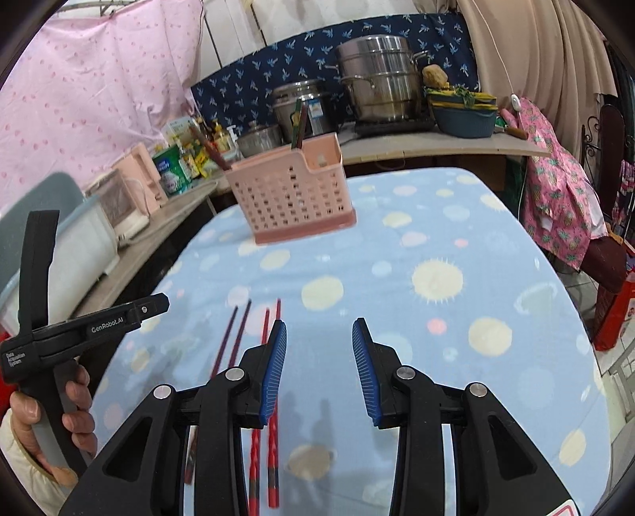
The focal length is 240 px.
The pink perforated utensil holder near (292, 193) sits 14.4 inches from the camera.
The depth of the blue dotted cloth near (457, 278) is 9.9 inches.
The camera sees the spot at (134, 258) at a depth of 17.0 inches.
